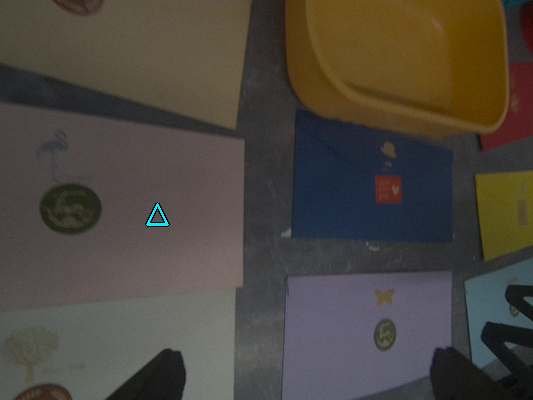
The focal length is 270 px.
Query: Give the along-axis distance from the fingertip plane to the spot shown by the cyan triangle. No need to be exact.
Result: 102 mm
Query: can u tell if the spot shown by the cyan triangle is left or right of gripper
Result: Left
